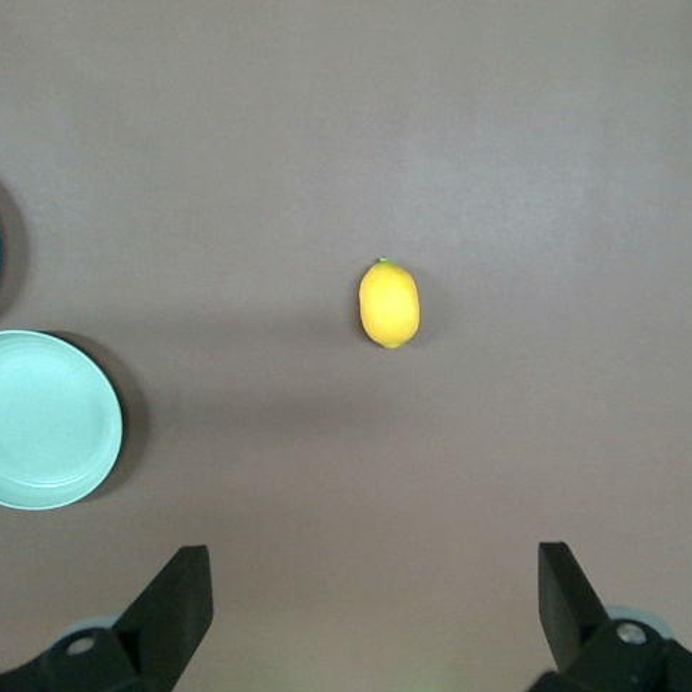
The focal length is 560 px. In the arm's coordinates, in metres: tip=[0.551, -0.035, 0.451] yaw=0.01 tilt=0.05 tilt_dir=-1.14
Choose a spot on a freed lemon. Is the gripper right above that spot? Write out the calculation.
Freed lemon: pixel (388, 294)
Going straight down, the gripper lands at: (390, 344)
Error right in the image ≈ 0.000 m
Error up in the image ≈ 0.050 m
Image right, in the arm's axes = (cos(yaw), sin(yaw)) = (cos(0.01), sin(0.01)) = (1.000, 0.010)
Image up, in the arm's axes = (-sin(yaw), cos(yaw)) = (-0.010, 1.000)
Move = error right × image right + error up × image up = 0.000 × (1.000, 0.010) + 0.050 × (-0.010, 1.000) = (-0.001, 0.050) m
New position = tip + move = (0.551, -0.035) + (-0.001, 0.050) = (0.550, 0.015) m
Distance to move = √((-0.001)² + 0.050²) = 0.050 m
Lined up (within 0.02 m)? 0.050 ≥ 0.02, so no
